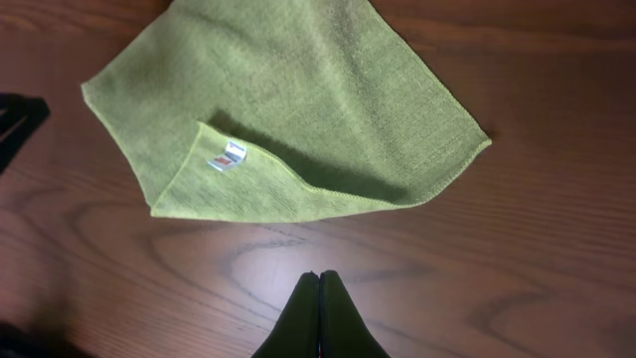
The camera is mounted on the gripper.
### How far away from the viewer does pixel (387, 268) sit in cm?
27.9

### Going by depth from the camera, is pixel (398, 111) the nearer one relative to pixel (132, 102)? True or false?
True.

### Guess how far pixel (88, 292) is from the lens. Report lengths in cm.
37.4

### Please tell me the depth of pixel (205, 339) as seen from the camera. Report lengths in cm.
33.3

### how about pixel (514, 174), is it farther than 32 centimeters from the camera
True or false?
False.

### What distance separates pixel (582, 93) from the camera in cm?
23.5

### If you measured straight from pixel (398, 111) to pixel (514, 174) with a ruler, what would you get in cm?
10.2

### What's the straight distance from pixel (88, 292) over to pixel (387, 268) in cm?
34.5

